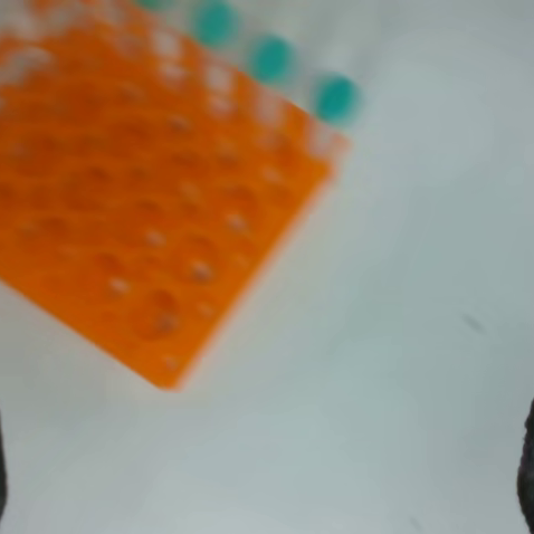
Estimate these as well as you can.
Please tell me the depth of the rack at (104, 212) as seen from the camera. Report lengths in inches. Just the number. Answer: 14.3
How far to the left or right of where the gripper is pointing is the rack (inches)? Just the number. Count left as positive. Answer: 2.9
